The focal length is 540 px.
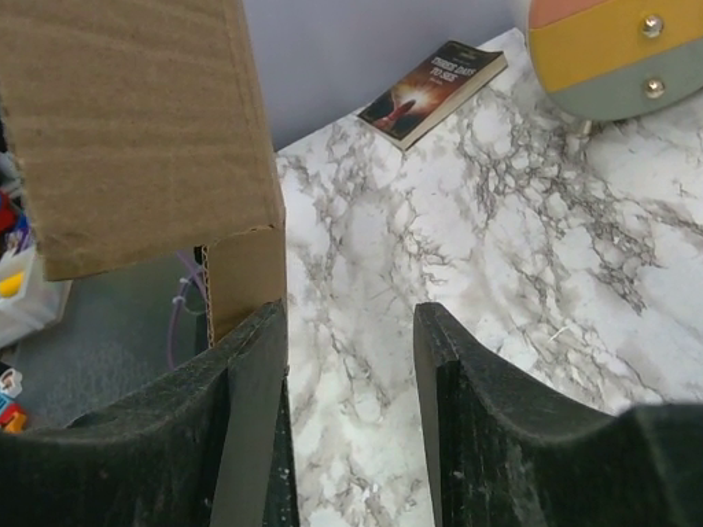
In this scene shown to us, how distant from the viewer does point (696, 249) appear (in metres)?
0.504

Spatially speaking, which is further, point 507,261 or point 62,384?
point 62,384

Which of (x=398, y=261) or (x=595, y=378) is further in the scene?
(x=398, y=261)

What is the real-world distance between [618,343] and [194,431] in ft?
1.635

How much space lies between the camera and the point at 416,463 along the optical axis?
0.515 metres

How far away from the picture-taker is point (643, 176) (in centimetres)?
57.7

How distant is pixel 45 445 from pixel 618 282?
55.8 cm

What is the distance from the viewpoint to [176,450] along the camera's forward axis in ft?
0.210

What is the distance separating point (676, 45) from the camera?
20.99 inches

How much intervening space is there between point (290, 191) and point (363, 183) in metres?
0.134

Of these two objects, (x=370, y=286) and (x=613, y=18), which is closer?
(x=613, y=18)

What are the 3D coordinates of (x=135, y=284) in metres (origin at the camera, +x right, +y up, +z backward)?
(-0.355, -0.034, -0.903)

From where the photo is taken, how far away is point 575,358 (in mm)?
500

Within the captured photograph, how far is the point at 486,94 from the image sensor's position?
78.0 centimetres

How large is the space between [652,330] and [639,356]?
0.095 feet

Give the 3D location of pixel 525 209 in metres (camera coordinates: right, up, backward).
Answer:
(0.205, 0.064, -0.627)

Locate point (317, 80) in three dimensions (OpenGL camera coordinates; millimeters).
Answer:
(-57, 312, -910)

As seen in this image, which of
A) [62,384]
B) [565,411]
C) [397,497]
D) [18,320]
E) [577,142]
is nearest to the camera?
[565,411]

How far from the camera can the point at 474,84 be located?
79.0cm

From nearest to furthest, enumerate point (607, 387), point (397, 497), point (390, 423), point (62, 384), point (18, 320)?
1. point (607, 387)
2. point (397, 497)
3. point (390, 423)
4. point (62, 384)
5. point (18, 320)

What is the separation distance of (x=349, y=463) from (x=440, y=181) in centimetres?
37.4

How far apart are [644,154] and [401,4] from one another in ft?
1.497

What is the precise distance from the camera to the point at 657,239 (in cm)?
52.9
